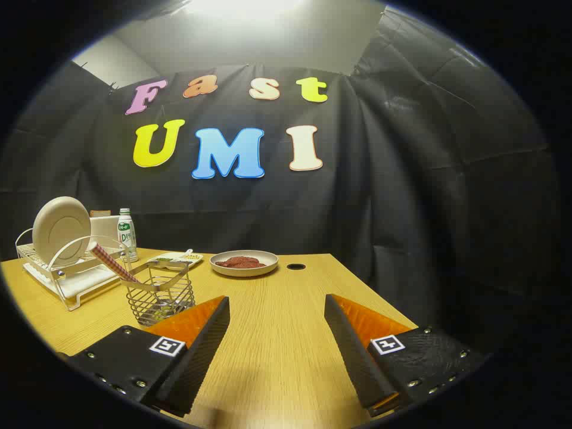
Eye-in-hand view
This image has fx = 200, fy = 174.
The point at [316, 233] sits 0.863 meters from the camera.
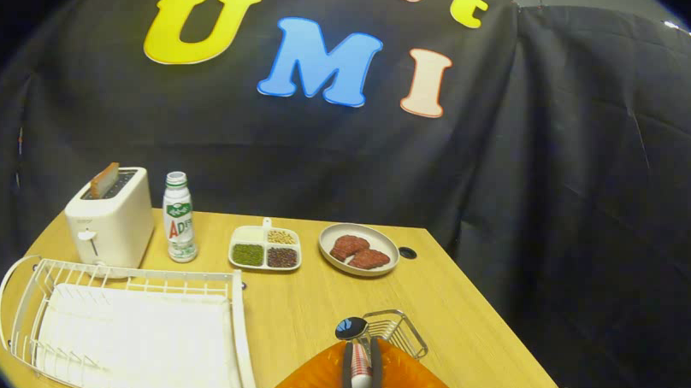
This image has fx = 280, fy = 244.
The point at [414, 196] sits 1.032 meters from the camera.
